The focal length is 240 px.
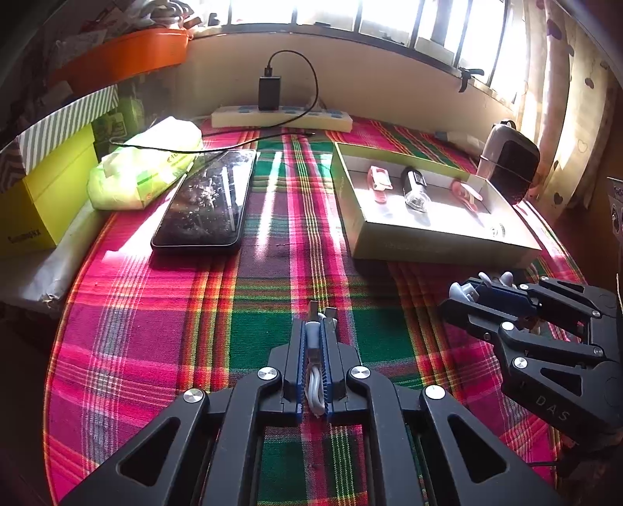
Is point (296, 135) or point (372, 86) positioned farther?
point (372, 86)

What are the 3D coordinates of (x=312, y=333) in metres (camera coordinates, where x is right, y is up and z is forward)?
(0.001, -0.033, 0.112)

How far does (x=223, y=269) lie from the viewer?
0.529ft

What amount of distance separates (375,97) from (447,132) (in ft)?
0.66

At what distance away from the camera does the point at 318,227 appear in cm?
19.9

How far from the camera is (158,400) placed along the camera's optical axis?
97 millimetres

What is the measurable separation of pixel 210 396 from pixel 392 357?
10.7cm

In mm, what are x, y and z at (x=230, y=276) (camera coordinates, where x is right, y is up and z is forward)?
(-55, -8, 158)

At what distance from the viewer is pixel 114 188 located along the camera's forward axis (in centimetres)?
16.2

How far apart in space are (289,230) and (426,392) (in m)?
0.16

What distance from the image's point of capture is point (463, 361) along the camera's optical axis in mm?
133

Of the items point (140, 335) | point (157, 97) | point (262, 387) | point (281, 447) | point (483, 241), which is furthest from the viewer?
point (157, 97)

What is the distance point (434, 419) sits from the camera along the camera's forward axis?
0.175ft

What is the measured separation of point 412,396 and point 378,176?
212 millimetres

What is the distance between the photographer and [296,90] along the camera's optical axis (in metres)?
0.43

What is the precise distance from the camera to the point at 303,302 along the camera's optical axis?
152 mm

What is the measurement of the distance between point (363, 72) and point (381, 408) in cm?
59.6

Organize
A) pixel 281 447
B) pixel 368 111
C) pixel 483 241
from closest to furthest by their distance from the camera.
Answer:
pixel 281 447 < pixel 483 241 < pixel 368 111

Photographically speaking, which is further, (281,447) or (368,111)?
(368,111)

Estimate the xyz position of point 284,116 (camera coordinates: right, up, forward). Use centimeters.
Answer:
(-4.7, 25.8, 35.8)

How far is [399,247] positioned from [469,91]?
62.8cm

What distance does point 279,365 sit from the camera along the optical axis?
0.277 feet
